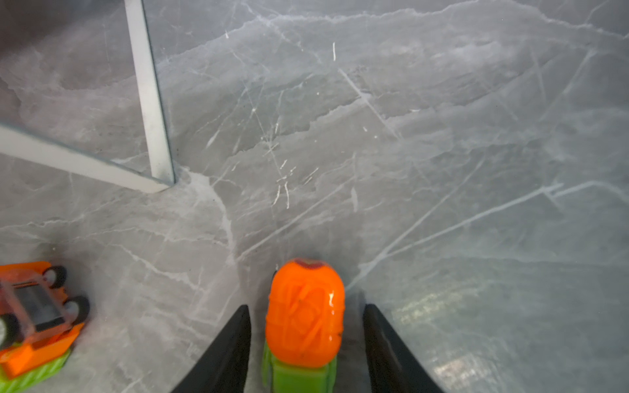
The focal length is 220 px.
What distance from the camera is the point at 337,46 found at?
131 millimetres

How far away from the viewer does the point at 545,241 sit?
0.320 feet

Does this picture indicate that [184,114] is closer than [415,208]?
No

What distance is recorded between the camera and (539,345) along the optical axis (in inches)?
3.53

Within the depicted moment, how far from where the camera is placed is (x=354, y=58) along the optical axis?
0.420 feet

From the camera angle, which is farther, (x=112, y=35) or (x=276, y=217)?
(x=112, y=35)

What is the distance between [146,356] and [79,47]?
194mm

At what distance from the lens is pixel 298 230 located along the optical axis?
4.35 inches

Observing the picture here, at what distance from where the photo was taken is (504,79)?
0.378 ft

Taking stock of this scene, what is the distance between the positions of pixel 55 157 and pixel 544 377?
7.66 inches

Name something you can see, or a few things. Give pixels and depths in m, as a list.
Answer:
- glossy orange-and-green plastic toy car (303,327): 0.069 m

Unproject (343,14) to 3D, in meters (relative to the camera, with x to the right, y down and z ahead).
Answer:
(0.022, -0.101, 0.136)

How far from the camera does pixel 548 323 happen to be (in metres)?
0.091

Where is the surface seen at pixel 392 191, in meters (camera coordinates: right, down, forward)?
(0.043, 0.001, 0.110)

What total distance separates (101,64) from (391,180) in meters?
0.200

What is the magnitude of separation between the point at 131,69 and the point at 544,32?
24.4 cm

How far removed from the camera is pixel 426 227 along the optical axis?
0.342 feet

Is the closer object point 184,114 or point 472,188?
point 472,188
